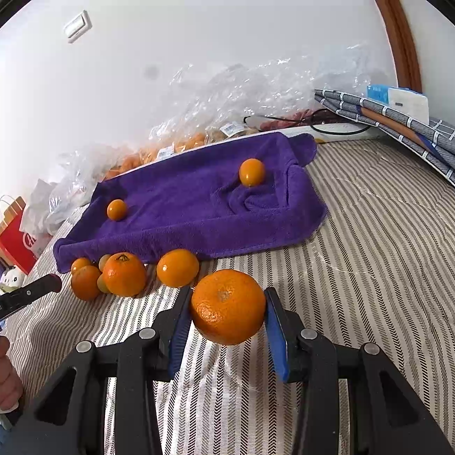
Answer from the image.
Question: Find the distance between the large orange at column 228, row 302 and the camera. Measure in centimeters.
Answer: It's roughly 9.8 centimeters from the lens.

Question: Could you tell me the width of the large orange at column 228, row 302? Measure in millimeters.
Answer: My estimate is 37 millimeters.

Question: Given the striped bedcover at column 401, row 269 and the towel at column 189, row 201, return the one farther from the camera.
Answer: The towel is further.

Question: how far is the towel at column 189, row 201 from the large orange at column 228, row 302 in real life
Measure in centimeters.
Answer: I get 20.6 centimeters.

